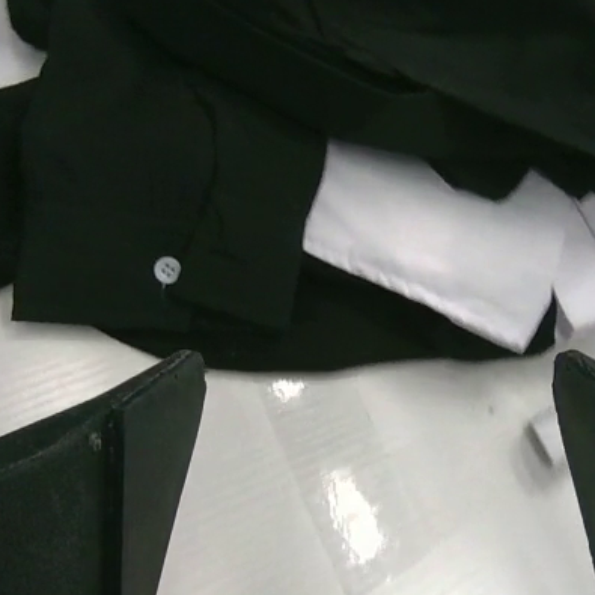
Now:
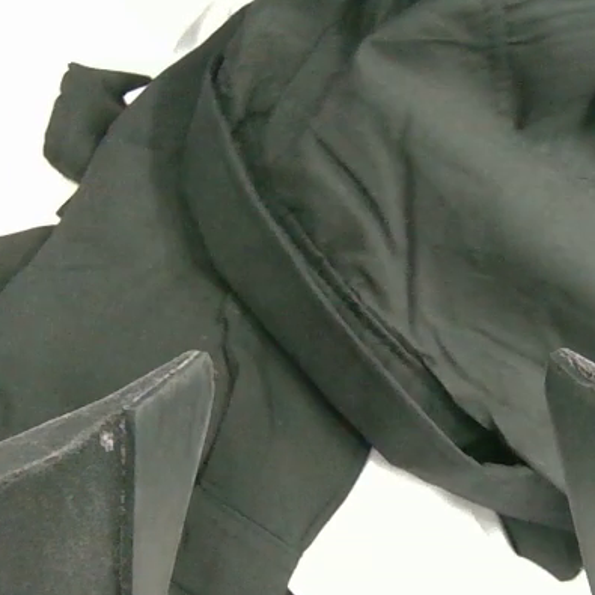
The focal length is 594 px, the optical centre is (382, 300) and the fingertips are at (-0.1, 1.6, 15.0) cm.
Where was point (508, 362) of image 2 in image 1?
[396, 35]
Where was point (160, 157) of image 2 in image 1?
out of view
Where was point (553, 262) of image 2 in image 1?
out of view
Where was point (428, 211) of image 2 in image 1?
out of view
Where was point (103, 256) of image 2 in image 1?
[89, 71]
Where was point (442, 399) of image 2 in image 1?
[358, 68]
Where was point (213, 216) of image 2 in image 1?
[155, 14]
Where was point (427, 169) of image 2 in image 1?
out of view
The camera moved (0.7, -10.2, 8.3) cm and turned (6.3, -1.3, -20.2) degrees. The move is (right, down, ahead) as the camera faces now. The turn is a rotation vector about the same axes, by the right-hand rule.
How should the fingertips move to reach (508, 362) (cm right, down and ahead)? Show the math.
In image 1: (396, 35)
Lens distortion: small
Corrected for the turn = (396, 35) rotated by (-6.3, 1.3, 20.2) degrees = (485, 130)
Shift in y = 130 − 362 = -232 px
Pixels from centre = 130 − 300 = -170 px
Depth = (focal length × move down − pixels from centre × move ahead) / shift = (594 × (-10.2) − (-170) × 8.3) / (-232) = (-6058.8 − (-1411)) / (-232) = -4647.8 / (-232) = 20.0 cm
Right of the camera = (x − centre x) × depth / focal length = (508 − 382) × 20.0 / 594 = 4.2 cm
Down from the camera = (y − centre y) × depth / focal length = (362 − 300) × 20.0 / 594 = 2.1 cm
From the fingertips = (right, down, depth) − fingertips = (4.2, 2.1, 20.0) − (-0.1, 1.6, 15.0) = (4.3, 0.5, 5.0) cm
Between the fingers? no
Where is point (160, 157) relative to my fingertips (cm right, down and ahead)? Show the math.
In image 1: out of view, so can't triangulate
Depth ≈ 23.0 cm
Right of the camera = (x − centre x) × depth / focal length = (160 − 382) × 23.0 / 594 = -8.6 cm
Down from the camera = (y − centre y) × depth / focal length = (157 − 300) × 23.0 / 594 = -5.5 cm
From the fingertips = (right, down, depth) − fingertips = (-8.6, -5.5, 23.0) − (-0.1, 1.6, 15.0) = (-8.5, -7.1, 8.0) cm
Between the fingers? no
